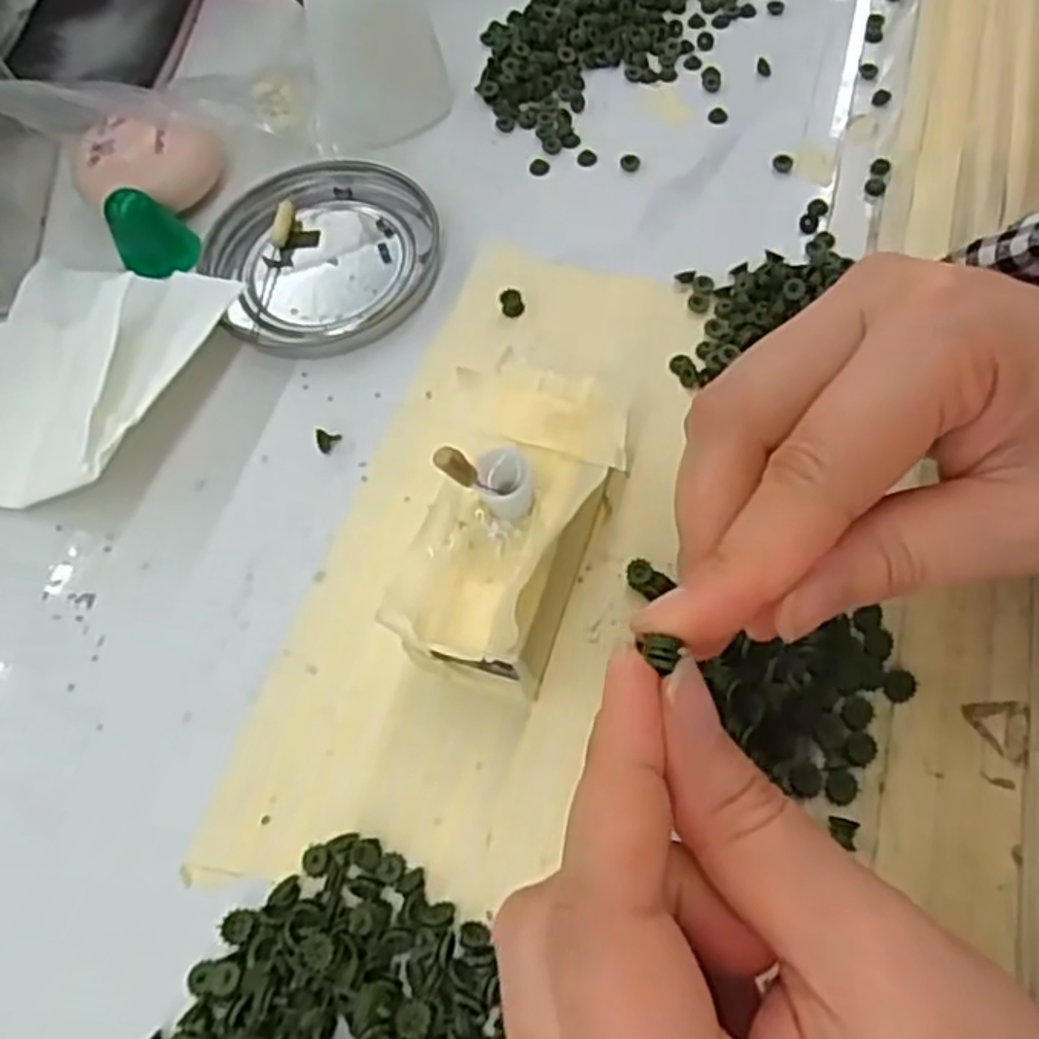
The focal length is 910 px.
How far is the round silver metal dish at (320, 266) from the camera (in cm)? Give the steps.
Edges: (200, 260), (441, 260)
True size ≈ 8.2 cm
Apparent size = 441 − 200 = 241 px
Depth = focal length × true size / apparent size = 910 × 8.2 / 241 = 31.0 cm
